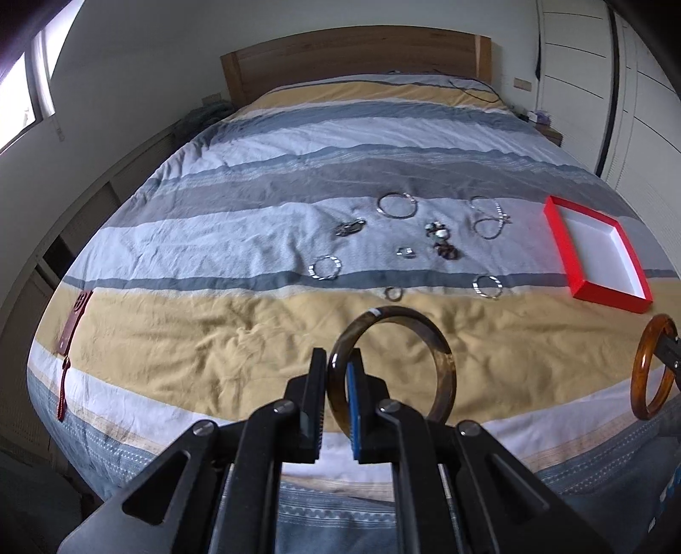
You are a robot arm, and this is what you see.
depth of the bed at column 213, row 349 - 279 millimeters
the spot at pixel column 320, row 99 distance from viewpoint - 1099 millimeters
estimated depth of the spot at pixel column 515, row 245 - 328 millimeters
proximity winner the spot at pixel column 196, row 385 vs the spot at pixel column 347, row 132 - The spot at pixel column 196, row 385
the spot at pixel column 512, row 371 distance to camera - 216 millimeters
depth order the spot at pixel column 470, row 229 vs the spot at pixel column 411, row 302 - farther - The spot at pixel column 470, row 229
